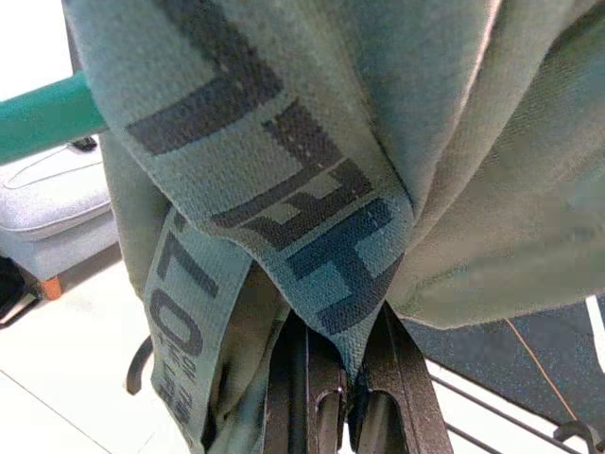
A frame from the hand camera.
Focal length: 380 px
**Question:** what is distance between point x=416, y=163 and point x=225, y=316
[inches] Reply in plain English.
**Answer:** It's about 2 inches.

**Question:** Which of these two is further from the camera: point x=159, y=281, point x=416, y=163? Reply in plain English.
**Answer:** The more distant is point x=159, y=281.

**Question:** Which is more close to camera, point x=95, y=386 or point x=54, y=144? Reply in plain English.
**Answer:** Point x=54, y=144 is nearer.

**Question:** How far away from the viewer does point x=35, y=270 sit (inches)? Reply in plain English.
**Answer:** The depth is 33 inches.

